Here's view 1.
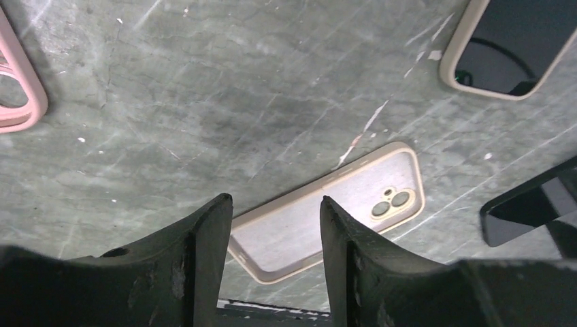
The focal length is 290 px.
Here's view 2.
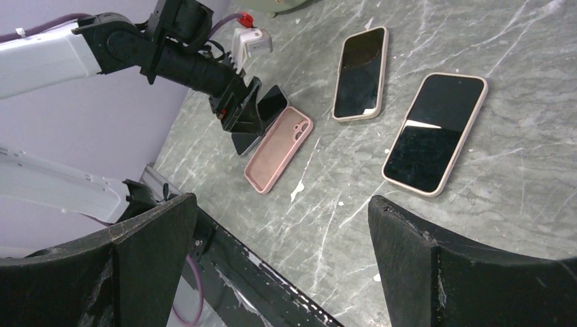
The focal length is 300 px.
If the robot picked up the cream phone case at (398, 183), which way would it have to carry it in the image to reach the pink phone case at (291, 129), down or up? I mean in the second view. up
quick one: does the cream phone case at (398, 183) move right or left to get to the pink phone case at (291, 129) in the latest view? left
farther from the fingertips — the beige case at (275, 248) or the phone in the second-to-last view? the phone
